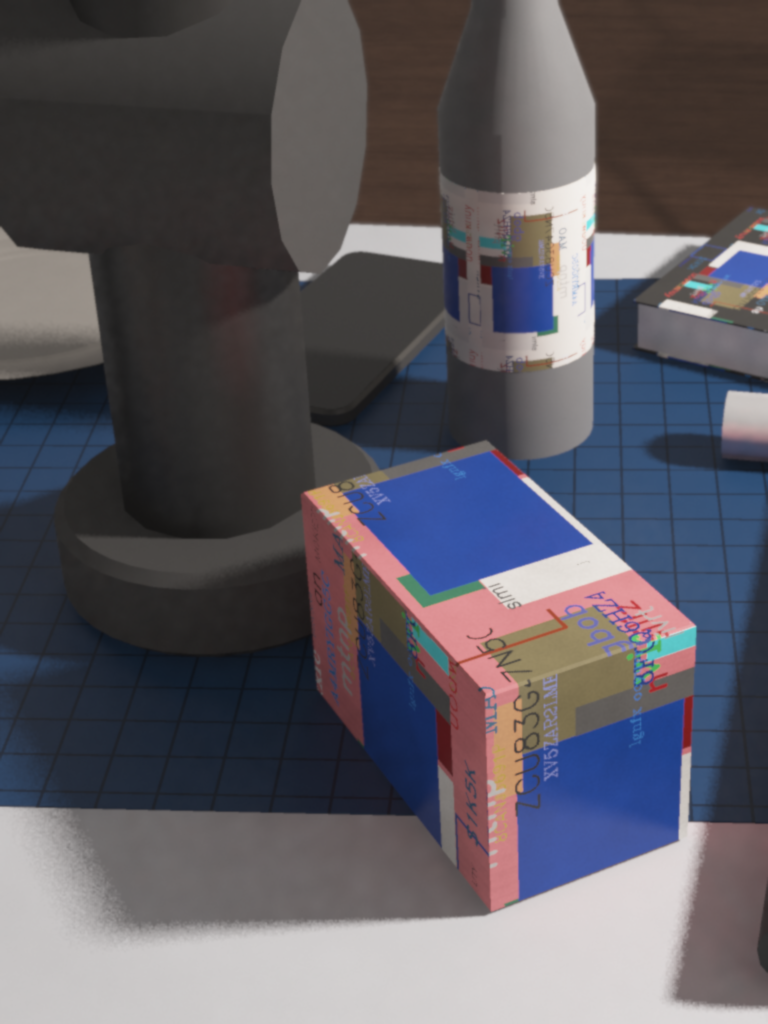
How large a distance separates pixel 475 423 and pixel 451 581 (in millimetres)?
222

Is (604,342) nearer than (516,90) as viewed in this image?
No

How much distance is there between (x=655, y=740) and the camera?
552 millimetres

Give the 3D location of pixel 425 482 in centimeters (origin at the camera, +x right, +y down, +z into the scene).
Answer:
(1.3, -0.9, 61.1)

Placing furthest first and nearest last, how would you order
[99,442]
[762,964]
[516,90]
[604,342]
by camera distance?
[604,342] → [99,442] → [516,90] → [762,964]

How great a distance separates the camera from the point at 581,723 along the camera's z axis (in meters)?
0.536

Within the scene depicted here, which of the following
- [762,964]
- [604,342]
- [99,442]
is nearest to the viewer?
[762,964]

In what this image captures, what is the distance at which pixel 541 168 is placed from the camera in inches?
28.08

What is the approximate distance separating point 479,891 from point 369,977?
43mm

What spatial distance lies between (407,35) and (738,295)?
3.155m

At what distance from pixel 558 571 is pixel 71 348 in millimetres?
379

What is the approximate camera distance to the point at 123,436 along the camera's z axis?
0.667 m

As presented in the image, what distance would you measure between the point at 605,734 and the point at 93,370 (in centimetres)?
39.7

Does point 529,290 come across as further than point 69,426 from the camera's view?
No

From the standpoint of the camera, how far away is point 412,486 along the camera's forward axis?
61.0 centimetres

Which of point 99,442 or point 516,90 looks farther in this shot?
point 99,442

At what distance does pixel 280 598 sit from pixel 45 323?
0.967 feet

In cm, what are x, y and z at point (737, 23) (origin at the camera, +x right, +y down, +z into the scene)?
(70.6, -97.5, 383.4)

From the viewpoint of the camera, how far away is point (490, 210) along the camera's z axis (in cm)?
72.3

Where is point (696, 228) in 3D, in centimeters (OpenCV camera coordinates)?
(48.5, -44.0, 298.0)

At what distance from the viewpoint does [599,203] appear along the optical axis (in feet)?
10.117

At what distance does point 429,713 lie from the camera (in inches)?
21.93

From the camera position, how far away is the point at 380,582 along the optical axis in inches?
22.25
